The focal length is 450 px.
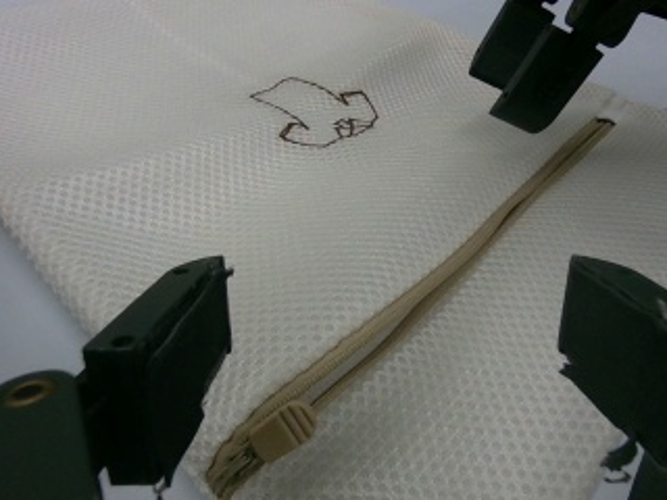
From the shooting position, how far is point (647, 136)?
0.259 metres

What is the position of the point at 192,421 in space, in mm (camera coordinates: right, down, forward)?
(-24, 30, 79)

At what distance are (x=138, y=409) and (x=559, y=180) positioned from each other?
23.0 centimetres

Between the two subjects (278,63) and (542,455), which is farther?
(278,63)

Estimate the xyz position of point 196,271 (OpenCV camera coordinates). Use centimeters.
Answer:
(-2.6, 0.4, 8.8)

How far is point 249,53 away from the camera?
0.298 meters

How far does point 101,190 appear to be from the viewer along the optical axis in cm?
20.3

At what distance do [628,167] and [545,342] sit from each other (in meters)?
0.138

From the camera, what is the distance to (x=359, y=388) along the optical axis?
0.149m

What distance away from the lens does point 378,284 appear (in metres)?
0.175

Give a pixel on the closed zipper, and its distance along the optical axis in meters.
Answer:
[461, 259], 0.187 meters

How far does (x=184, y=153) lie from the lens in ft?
0.742

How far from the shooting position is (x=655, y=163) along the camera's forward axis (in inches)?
9.56

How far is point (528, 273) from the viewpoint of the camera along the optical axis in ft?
0.625

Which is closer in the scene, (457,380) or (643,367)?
(643,367)

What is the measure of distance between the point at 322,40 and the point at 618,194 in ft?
0.710

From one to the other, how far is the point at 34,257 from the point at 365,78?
0.201 meters

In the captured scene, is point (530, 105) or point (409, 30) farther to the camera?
point (409, 30)
